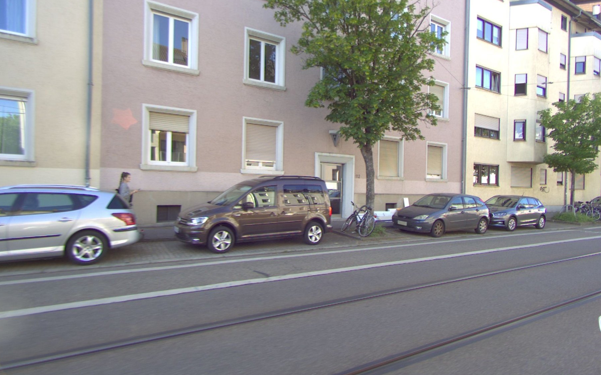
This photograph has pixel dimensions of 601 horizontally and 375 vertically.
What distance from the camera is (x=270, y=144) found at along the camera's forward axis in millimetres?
12639

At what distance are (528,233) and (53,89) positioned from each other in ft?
52.4

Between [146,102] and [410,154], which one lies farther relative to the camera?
[410,154]

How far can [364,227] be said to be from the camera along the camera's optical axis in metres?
10.8

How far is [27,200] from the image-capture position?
5.85 m

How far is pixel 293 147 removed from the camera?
12977mm

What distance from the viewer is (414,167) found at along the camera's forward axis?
16493 mm

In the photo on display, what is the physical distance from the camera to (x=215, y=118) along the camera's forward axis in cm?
1137

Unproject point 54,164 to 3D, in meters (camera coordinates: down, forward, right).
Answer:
(-0.63, 9.07, -6.85)

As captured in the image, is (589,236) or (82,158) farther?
(589,236)

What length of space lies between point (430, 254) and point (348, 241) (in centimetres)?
243

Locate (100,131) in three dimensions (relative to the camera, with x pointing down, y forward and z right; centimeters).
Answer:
(-161, 963, -591)

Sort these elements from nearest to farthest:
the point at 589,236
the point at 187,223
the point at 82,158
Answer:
the point at 187,223, the point at 82,158, the point at 589,236

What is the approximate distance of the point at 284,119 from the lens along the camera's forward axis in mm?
12732

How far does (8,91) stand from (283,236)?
8.29m

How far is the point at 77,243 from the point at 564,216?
22.2 meters

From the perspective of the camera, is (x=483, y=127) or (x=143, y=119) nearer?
(x=143, y=119)

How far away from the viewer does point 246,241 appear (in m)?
8.99

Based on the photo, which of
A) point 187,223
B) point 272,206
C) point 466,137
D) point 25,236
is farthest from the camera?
point 466,137

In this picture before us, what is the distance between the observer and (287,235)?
32.5ft

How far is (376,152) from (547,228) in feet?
25.6

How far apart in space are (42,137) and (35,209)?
9.75 ft

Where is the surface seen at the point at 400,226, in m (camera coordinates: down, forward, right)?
(1.34, 11.84, 3.61)
